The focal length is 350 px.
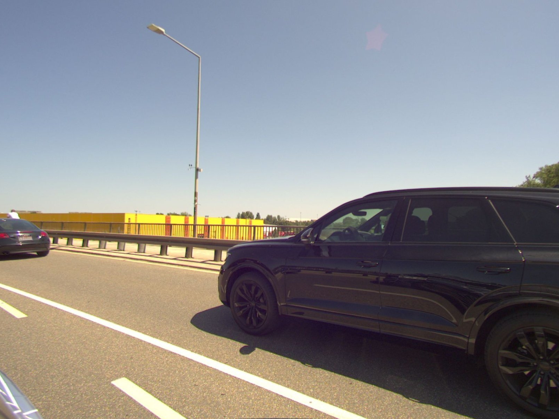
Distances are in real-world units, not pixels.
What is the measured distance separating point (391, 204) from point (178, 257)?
9.12m

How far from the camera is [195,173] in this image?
15445mm

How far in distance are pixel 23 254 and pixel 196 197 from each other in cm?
651

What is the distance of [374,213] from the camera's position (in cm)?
352

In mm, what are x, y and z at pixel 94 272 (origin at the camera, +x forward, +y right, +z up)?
(8951, -4738, -1570)

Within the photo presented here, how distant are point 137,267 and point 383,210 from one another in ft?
27.2

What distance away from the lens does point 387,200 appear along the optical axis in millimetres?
3563

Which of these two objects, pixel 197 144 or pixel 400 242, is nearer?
pixel 400 242

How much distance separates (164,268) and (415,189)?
800 cm

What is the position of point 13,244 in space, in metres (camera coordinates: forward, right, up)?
(10.74, -8.20, -1.05)

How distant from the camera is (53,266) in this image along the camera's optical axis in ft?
32.4

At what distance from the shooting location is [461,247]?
2885 mm

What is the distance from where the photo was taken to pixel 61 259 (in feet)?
38.5

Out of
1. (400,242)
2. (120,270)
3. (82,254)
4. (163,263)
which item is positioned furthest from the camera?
(82,254)

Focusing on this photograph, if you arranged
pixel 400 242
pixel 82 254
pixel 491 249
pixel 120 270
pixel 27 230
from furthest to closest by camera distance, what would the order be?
pixel 82 254
pixel 27 230
pixel 120 270
pixel 400 242
pixel 491 249

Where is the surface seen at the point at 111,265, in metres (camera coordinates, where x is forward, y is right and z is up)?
(10.33, -4.97, -1.60)

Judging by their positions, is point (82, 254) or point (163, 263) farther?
point (82, 254)

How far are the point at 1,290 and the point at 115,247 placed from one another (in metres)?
8.80

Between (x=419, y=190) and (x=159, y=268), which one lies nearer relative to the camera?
(x=419, y=190)

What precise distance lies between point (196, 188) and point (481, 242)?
13749 mm

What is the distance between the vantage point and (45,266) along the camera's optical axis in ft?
33.2

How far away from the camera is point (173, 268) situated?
9716mm

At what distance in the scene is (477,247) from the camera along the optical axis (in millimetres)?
2775
